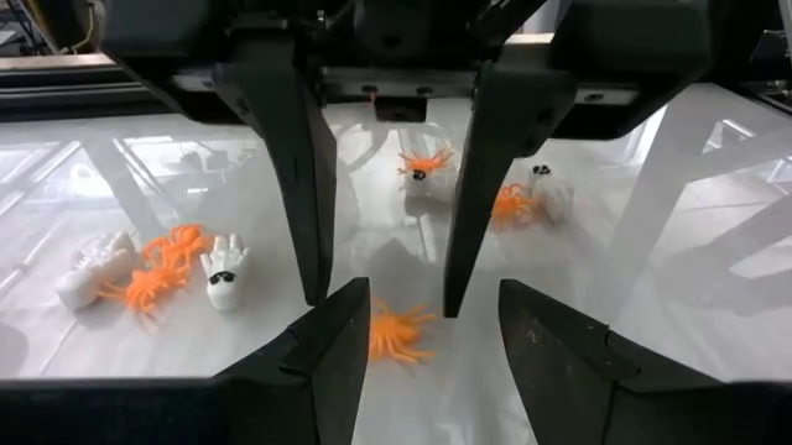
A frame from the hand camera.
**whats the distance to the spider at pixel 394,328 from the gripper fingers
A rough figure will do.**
4 cm

